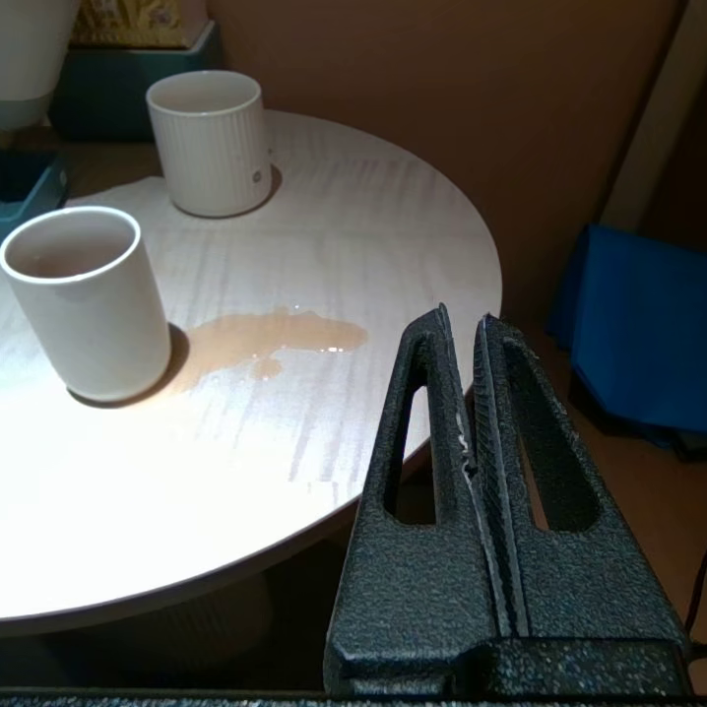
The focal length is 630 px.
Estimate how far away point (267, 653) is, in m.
0.824
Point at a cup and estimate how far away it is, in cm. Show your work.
Location: (231, 156)
Opposite edges: (200, 70), (219, 216)
Span in the image = sqrt((219 - 200)^2 + (216 - 70)^2) = 147 px
Actual span: about 12.9 cm
Depth = focal length * actual span / span in the image = 630 * 12.9 / 147 = 55.3 cm
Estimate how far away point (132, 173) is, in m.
0.602
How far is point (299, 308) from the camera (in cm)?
46.3
